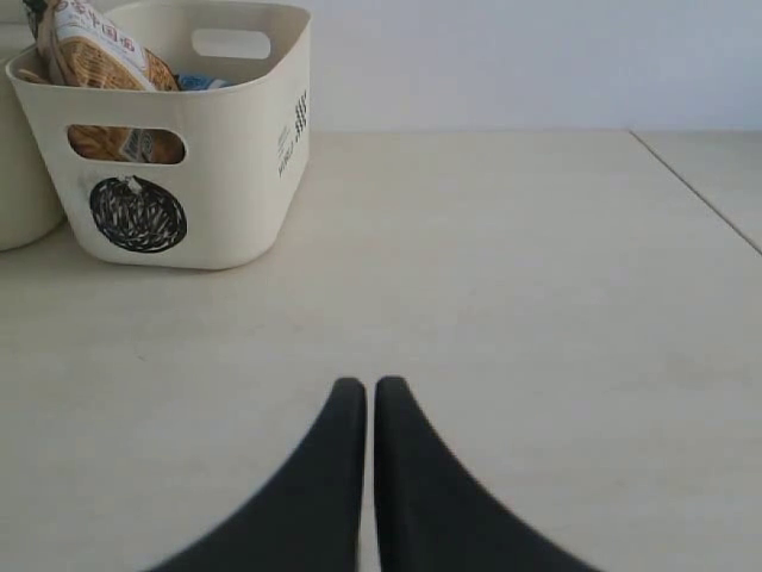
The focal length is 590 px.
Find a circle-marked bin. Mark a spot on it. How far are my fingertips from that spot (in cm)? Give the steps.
Where the fingertips would meet: pixel (375, 416), depth ≈ 12.0 cm
Circle-marked bin: pixel (210, 211), depth ≈ 41.2 cm
Forward = object depth - fingertip depth = 41.2 - 12.0 = 29.2 cm
Right of the fingertips ≈ -11.7 cm
Down from the fingertips ≈ -6.6 cm
Straight-line distance = √(forward² + right² + down²) = √(29.2² + (-11.7)² + (-6.6)²) = 32.1 cm
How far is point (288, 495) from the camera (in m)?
0.07
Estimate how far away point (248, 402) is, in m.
0.35
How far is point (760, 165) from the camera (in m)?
0.62
